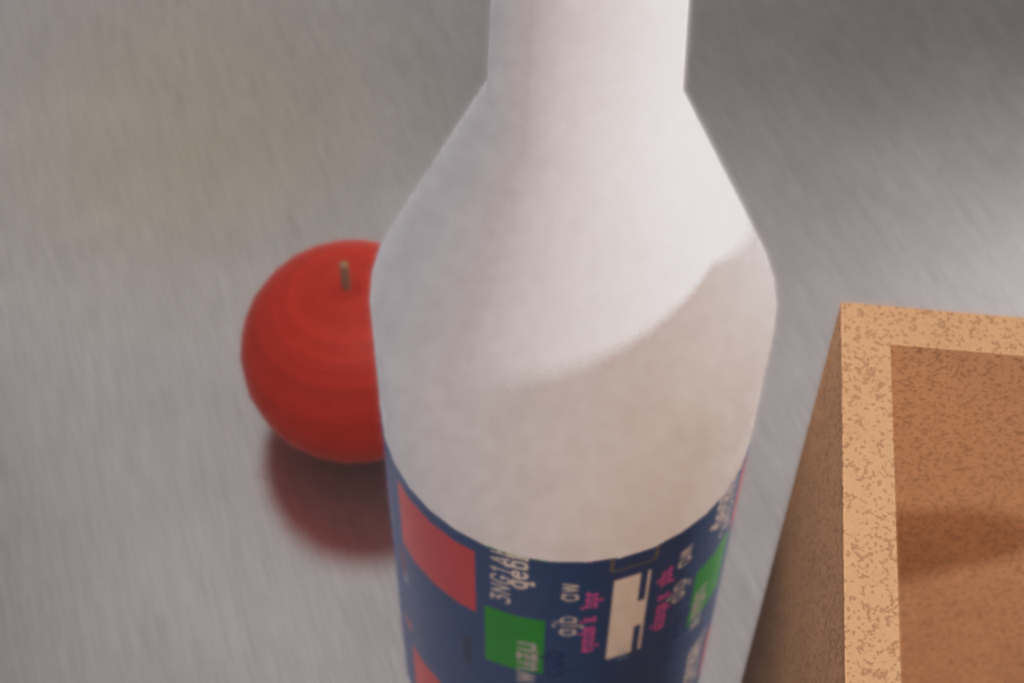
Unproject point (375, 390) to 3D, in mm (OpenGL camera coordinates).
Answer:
(-38, -14, -474)

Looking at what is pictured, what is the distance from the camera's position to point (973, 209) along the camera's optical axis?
57.7 cm

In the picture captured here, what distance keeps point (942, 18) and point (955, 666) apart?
33.9cm

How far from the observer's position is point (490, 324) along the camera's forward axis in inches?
11.36

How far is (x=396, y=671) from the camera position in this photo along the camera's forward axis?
476mm

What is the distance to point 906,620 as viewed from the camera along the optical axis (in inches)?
13.50

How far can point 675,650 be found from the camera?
0.38 m

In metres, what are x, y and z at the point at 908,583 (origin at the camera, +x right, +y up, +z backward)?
(0.077, -0.047, -0.331)

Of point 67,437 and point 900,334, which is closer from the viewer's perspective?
point 900,334

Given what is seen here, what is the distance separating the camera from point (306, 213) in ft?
1.89

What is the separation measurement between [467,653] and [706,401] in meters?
0.10

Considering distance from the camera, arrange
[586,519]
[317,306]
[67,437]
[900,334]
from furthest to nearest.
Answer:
1. [67,437]
2. [317,306]
3. [586,519]
4. [900,334]

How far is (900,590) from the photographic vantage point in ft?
1.09

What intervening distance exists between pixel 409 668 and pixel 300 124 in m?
0.24

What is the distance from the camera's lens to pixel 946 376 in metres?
0.28

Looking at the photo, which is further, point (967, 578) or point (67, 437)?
point (67, 437)

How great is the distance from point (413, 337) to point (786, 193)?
0.30m

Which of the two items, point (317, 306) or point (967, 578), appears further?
point (317, 306)

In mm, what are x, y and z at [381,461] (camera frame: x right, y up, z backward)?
(-39, -36, -517)

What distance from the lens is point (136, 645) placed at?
0.48 m

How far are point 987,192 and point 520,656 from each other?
11.66 inches

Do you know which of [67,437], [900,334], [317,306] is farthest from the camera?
[67,437]

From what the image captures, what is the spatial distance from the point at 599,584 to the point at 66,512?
227mm
